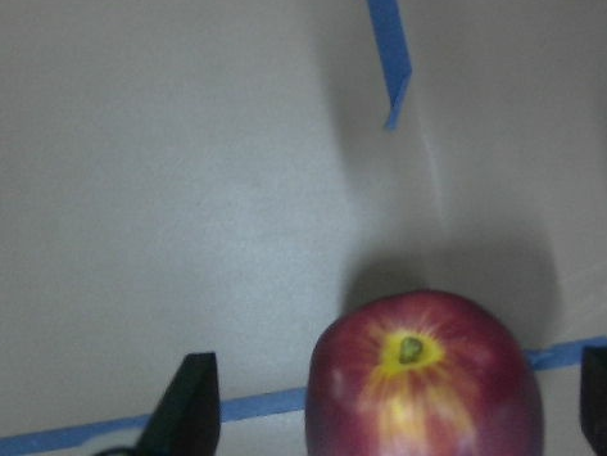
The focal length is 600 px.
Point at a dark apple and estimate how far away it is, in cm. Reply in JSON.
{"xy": [418, 373], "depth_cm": 18.0}
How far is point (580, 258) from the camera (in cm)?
21.6
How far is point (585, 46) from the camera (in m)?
0.20
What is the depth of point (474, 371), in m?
0.18
